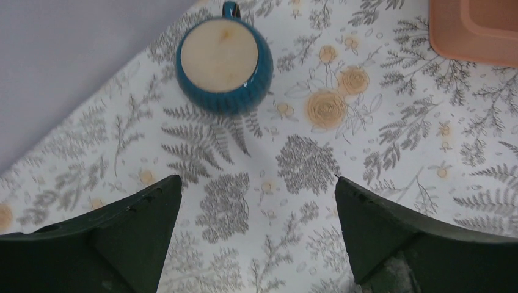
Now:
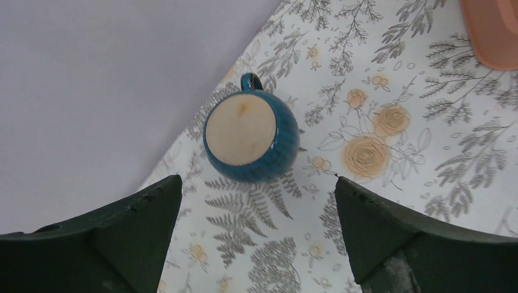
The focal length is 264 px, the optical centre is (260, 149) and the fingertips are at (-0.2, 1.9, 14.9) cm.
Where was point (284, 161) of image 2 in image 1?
[256, 98]
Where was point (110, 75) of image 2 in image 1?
out of view
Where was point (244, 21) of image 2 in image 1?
out of view
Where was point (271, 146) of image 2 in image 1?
[251, 79]
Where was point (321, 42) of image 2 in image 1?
out of view
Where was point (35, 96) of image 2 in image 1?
out of view
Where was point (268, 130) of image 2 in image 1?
[249, 62]
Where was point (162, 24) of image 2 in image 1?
out of view
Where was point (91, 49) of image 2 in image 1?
out of view
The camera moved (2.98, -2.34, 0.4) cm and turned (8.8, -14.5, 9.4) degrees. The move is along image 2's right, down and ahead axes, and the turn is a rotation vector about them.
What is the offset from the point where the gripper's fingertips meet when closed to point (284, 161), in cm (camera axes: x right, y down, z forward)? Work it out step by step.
Match in image 1: (256, 98)
Lens distortion: small
With the camera's turn undone = (256, 98) rotated by (-8.8, 14.5, -9.4) degrees = (318, 134)
Disparity in x = 318 - 284 = 34 px
Pixels from centre = 318 - 260 = 58 px
Depth = (focal length * move right - pixels from centre * move ahead) / disparity = (264 * 2.98 - 58 * 0.4) / 34 = (786.72 - 23.2) / 34 = 763.52 / 34 = 22.5 cm
Right of the camera = (x - centre x) * depth / focal length = (284 - 260) * 22.5 / 264 = 2.0 cm
Down from the camera = (y - centre y) * depth / focal length = (161 - 149) * 22.5 / 264 = 1.0 cm
From the fingertips = (right, down, depth) - fingertips = (2.0, 1.0, 22.5) - (-0.2, 1.9, 14.9) = (2.2, -0.9, 7.6) cm
If I closed now, would that point be between the fingertips? no
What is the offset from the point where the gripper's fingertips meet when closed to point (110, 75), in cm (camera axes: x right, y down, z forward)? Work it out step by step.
Match in image 1: out of view, so can't triangulate
Estimated depth: about 22.7 cm
Right of the camera = (x - centre x) * depth / focal length = (110 - 260) * 22.7 / 264 = -12.9 cm
Down from the camera = (y - centre y) * depth / focal length = (75 - 149) * 22.7 / 264 = -6.4 cm
From the fingertips = (right, down, depth) - fingertips = (-12.9, -6.4, 22.7) - (-0.2, 1.9, 14.9) = (-12.7, -8.3, 7.8) cm
If I closed now, would that point be between the fingertips? no
